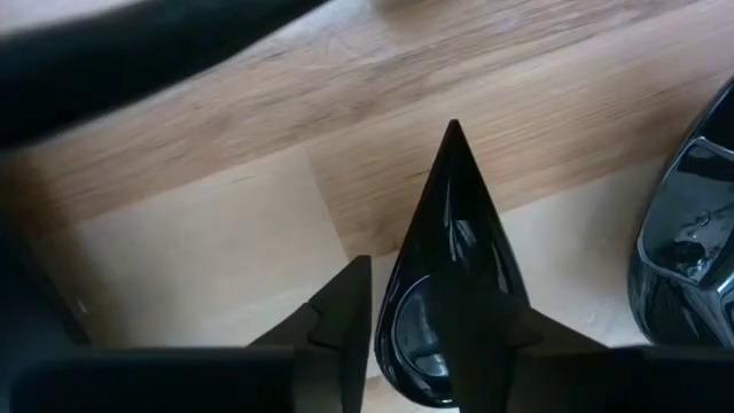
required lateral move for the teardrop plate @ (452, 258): right
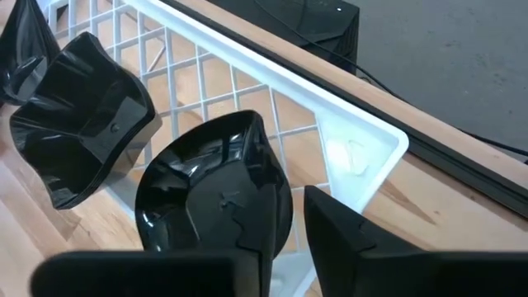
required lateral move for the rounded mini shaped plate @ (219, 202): left
